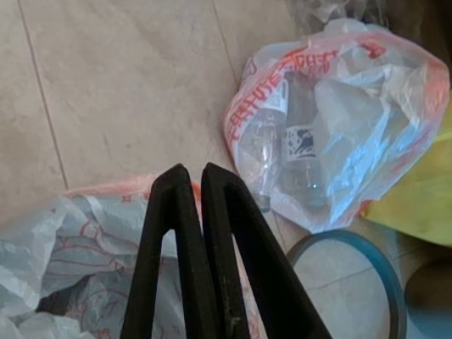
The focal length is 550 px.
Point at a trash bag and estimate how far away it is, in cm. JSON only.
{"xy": [341, 99], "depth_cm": 68.7}
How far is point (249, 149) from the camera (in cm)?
76.2
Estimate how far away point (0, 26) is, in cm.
69.5
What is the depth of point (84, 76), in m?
0.729
